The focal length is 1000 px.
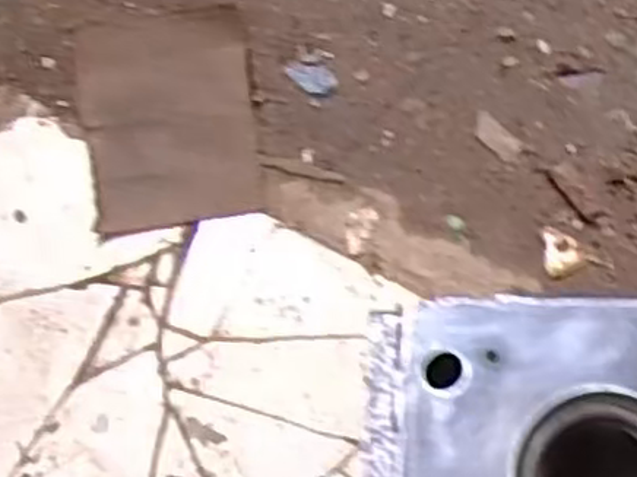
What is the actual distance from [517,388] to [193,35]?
9.91 inches

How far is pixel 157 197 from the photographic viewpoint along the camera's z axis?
45.4cm

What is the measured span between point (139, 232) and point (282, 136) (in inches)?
2.93

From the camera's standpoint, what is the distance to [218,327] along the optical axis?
1.442 feet

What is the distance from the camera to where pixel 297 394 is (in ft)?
1.412

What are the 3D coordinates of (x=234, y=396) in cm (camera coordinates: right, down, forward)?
(-3.5, 6.7, 43.4)

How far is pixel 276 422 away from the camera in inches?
16.84

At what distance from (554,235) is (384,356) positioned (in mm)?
161

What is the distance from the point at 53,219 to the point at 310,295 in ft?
0.380

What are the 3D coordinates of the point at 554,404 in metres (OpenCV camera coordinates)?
(0.068, 0.049, 0.284)

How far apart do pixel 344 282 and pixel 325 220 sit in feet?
0.093

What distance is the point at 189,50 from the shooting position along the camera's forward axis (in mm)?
465

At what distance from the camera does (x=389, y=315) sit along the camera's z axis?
0.301m

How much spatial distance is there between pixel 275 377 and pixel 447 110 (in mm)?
141

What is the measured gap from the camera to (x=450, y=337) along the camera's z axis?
0.294 metres

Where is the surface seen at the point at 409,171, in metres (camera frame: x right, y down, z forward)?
(0.041, -0.030, 0.443)

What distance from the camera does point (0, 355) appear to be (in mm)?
447

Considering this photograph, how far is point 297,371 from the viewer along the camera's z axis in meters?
0.433
